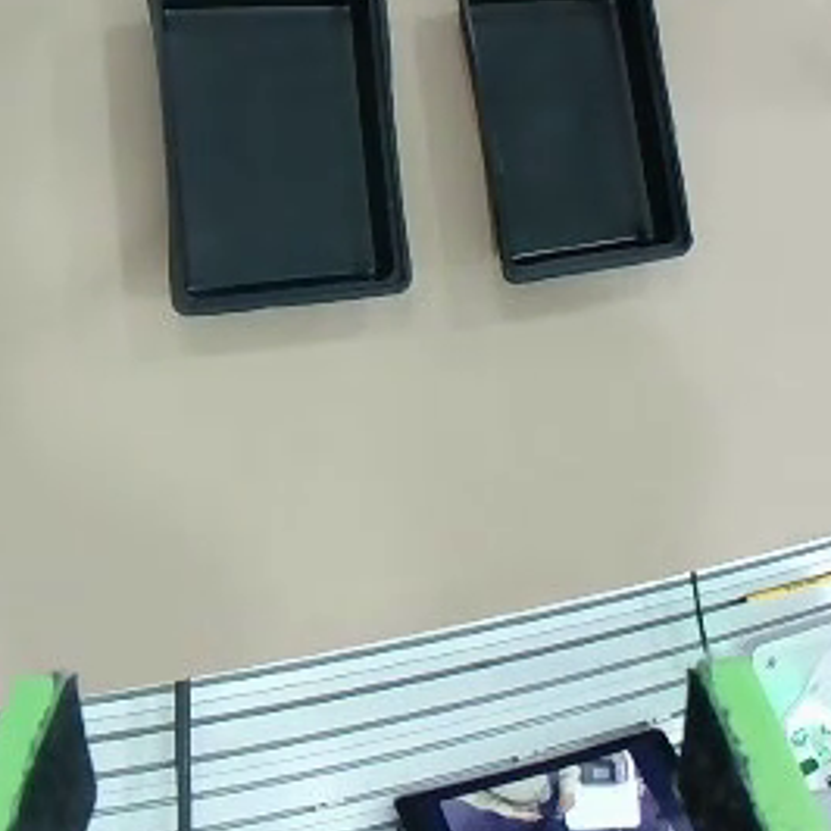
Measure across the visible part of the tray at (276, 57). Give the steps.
True size ≈ 13.1 cm
Edges: (166, 146), (390, 129)
Size in pixels = √((390 - 166)² + (146 - 129)²) = 225 px
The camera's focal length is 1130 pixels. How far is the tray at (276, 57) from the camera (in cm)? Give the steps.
Depth = focal length · true size / size in pixels = 1130 · 13.1 / 225 = 65.8 cm
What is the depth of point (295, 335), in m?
0.659
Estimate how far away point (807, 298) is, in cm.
78.0
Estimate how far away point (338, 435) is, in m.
0.670
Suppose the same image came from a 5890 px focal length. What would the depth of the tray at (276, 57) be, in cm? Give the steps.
Depth = focal length · true size / size in pixels = 5890 · 13.1 / 225 = 342.9 cm
